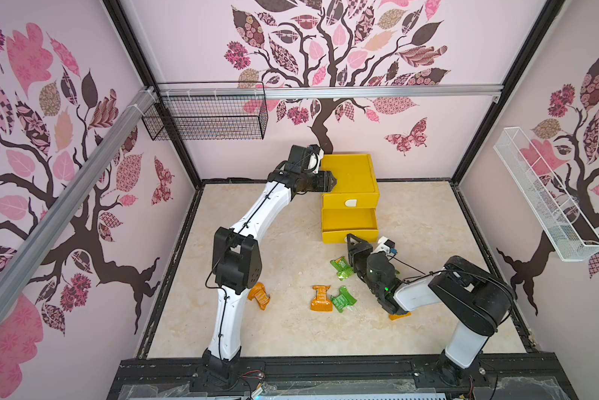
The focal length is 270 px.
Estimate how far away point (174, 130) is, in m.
1.038
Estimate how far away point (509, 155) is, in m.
0.921
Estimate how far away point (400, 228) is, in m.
1.074
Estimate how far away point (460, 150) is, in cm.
117.7
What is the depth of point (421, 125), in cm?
108.1
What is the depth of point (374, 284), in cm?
74.7
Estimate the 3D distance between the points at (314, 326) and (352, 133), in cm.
73.6
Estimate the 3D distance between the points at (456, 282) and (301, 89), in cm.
77.4
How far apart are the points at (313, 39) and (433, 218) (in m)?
0.792
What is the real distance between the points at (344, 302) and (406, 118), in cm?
71.8
